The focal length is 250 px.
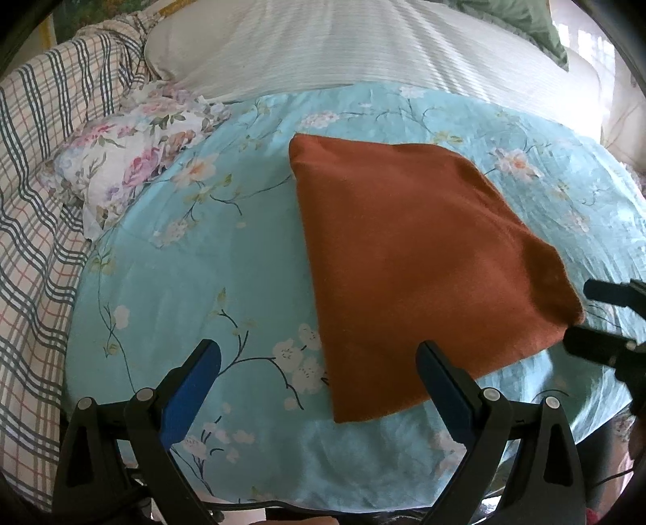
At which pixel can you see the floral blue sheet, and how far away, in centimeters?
(202, 282), 23.6 centimeters

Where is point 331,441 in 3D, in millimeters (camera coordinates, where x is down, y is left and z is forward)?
(116, -9, 141)

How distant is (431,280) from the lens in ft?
0.553

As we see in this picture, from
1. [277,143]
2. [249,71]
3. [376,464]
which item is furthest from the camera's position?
[249,71]

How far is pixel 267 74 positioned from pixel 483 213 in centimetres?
54.1

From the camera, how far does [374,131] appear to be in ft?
1.195

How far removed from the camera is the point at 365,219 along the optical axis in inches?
8.04

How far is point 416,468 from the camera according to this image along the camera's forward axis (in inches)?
4.86

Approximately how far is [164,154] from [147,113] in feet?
0.423

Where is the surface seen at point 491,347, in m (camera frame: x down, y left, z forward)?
(0.054, -0.121, 0.137)

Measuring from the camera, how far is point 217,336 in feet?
0.652

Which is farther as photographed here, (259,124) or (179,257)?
(259,124)

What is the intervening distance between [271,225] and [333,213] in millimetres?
87

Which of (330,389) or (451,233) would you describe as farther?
(451,233)

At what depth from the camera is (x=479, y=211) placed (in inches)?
7.90

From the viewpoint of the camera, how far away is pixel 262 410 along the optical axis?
0.158m

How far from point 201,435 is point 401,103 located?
589mm

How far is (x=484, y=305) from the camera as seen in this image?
15.4 centimetres
